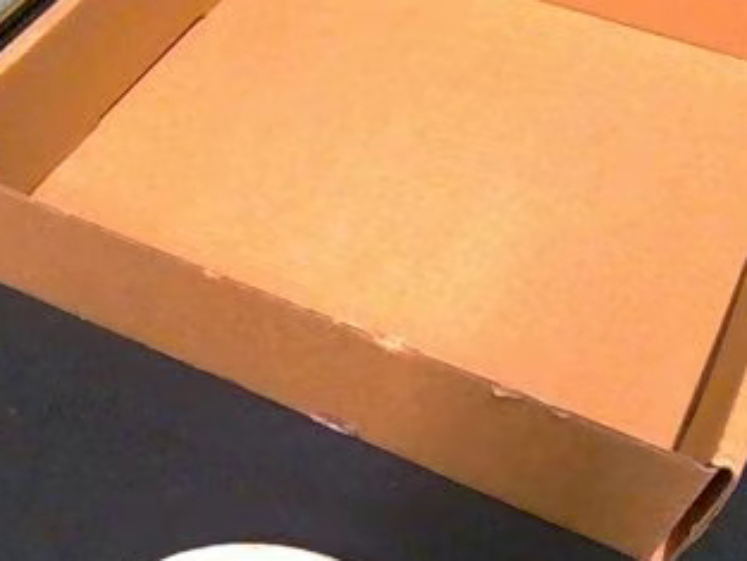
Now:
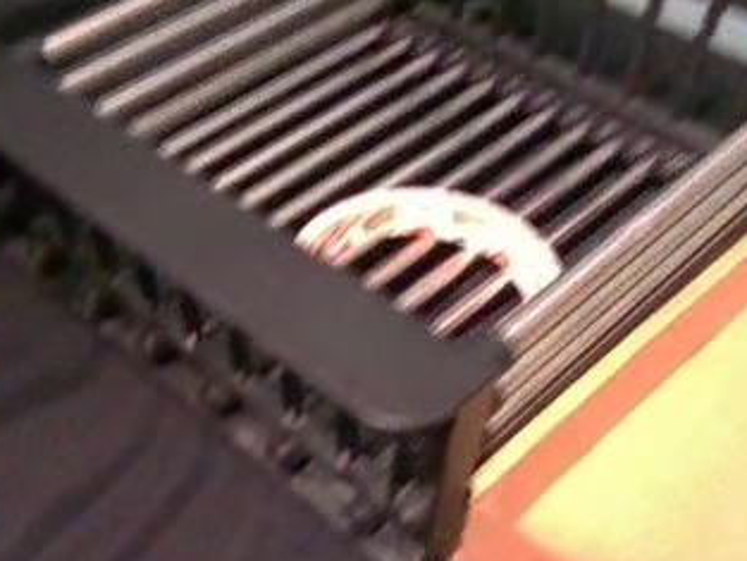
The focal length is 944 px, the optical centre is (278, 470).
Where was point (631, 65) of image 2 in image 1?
out of view
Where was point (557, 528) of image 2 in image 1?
[60, 208]
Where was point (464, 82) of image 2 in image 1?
out of view
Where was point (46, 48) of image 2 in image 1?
out of view
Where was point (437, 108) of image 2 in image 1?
out of view
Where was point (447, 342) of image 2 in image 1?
out of view
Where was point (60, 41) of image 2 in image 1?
out of view
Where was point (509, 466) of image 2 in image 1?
out of view
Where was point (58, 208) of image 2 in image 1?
out of view
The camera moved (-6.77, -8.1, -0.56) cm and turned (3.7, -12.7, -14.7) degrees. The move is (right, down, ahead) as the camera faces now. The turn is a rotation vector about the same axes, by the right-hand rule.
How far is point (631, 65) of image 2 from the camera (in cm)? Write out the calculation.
Same point in image 1: out of view, so can't triangulate
Depth ≈ 37.2 cm
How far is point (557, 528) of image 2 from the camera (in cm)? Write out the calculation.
Same point in image 1: (60, 208)
Lens distortion: small
With the camera's turn undone = (60, 208) rotated by (-3.7, 12.7, 14.7) degrees = (335, 258)
Parallax in y = 258 - 528 = -270 px
Pixels from centre = 258 - 470 = -212 px
Depth = (focal length · move down - pixels from centre · move ahead) / parallax = (944 · (-8.1) - (-212) · (-0.56)) / (-270) = (-7646.4 - 118.72) / (-270) = -7765.12 / (-270) = 28.8 cm
